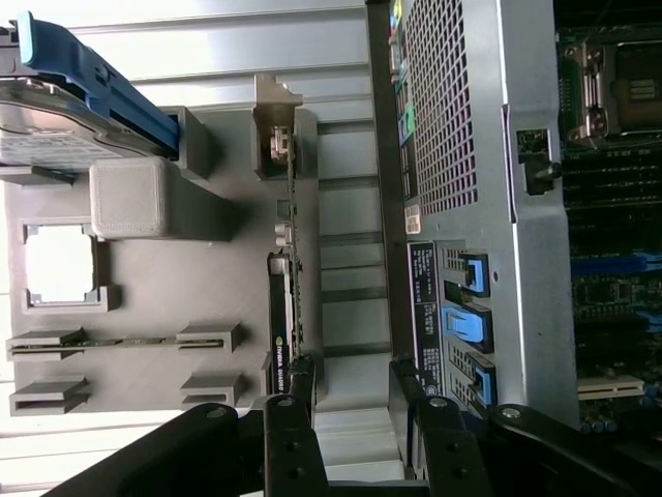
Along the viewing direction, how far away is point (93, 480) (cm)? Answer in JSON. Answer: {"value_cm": 7.5}
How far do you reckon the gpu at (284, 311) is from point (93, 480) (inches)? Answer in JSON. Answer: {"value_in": 5.5}
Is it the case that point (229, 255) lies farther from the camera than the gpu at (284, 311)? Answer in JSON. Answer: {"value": true}
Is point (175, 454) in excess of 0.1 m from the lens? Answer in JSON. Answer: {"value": false}
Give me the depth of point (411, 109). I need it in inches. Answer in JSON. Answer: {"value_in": 9.3}
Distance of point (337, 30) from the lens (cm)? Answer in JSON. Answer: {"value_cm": 28.6}
